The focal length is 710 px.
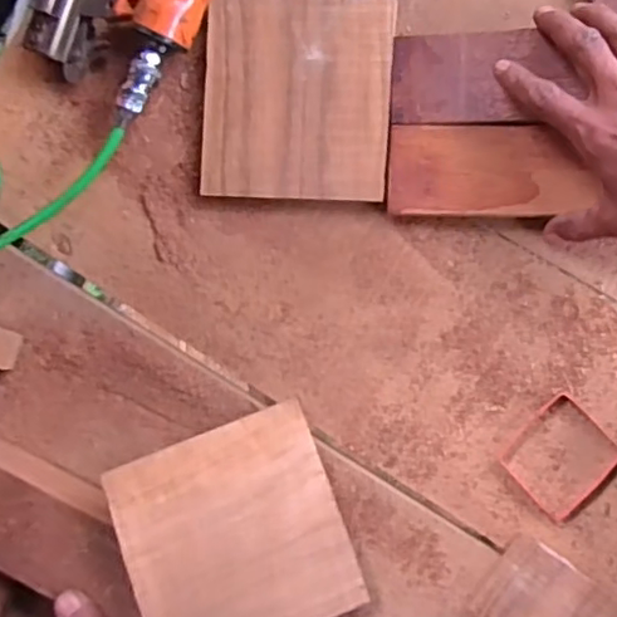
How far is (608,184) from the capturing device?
16.11 inches

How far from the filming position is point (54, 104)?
58.0 cm

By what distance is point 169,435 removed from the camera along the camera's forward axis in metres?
0.569

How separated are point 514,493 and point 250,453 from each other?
191 mm

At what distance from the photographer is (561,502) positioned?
49.6 centimetres

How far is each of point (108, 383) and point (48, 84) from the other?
0.786 feet

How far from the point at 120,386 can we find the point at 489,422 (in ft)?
0.931

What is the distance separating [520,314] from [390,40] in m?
0.221

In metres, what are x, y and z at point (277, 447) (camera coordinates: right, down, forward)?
(-0.018, 0.097, 0.522)

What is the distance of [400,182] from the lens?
500 millimetres

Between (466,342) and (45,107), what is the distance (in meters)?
0.376

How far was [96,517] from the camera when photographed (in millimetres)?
543

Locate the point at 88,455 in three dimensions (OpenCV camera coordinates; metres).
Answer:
(-0.164, 0.110, 0.590)

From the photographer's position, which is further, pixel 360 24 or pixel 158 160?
pixel 158 160

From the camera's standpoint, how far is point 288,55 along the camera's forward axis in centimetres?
51.7

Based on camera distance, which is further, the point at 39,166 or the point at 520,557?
the point at 39,166

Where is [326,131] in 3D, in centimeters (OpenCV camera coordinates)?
(1.5, -13.2, 51.3)

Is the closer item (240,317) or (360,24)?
(360,24)

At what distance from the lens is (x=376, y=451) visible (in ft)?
1.733

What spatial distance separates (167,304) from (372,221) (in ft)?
0.563

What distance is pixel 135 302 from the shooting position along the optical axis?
0.573m
